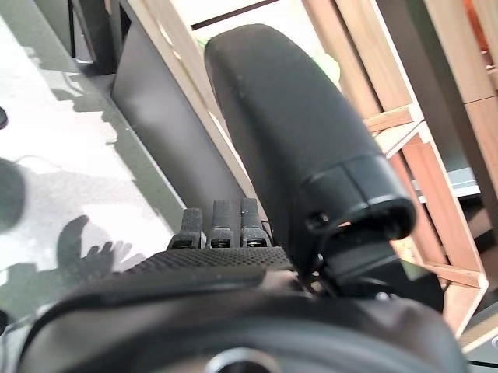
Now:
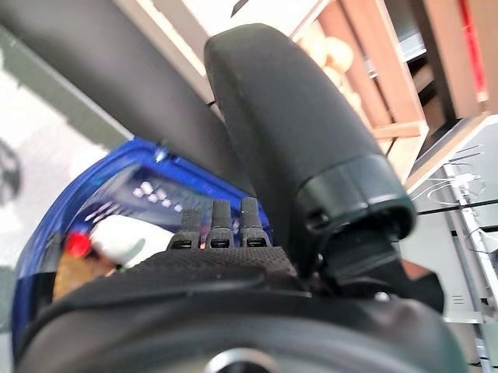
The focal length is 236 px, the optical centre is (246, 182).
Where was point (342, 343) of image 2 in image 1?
on the gripper
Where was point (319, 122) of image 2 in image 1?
on the gripper
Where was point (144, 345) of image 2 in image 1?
on the gripper
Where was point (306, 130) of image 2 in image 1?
on the gripper
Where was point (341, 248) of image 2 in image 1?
on the gripper
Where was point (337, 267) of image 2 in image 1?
on the gripper
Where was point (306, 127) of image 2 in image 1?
on the gripper
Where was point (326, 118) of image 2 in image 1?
on the gripper
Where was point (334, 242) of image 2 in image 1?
on the gripper
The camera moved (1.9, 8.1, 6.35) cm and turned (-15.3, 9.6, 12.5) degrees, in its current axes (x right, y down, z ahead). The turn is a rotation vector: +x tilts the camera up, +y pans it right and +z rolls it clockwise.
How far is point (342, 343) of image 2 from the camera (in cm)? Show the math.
Same point in image 1: it moves with the camera, so can't triangulate
Depth ≈ 4.9 cm
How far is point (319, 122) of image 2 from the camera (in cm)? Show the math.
Same point in image 1: it moves with the camera, so can't triangulate
Depth ≈ 6.0 cm
